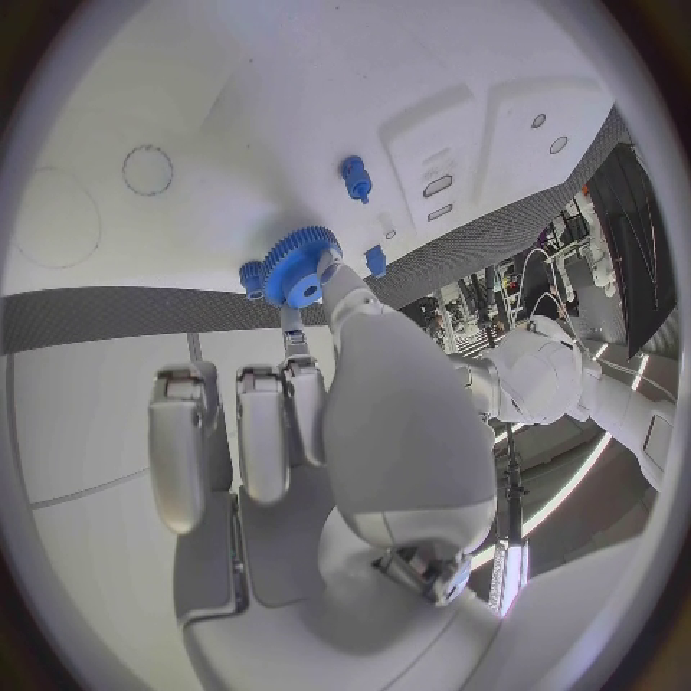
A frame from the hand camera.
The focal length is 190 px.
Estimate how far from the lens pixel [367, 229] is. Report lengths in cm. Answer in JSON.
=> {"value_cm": 15.5}
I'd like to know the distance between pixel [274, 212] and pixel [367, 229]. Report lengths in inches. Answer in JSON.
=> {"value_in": 3.3}
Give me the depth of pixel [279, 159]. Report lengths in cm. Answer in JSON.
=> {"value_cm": 7.3}
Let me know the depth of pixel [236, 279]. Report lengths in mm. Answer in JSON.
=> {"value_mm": 153}
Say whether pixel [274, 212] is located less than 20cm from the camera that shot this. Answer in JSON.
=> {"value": true}
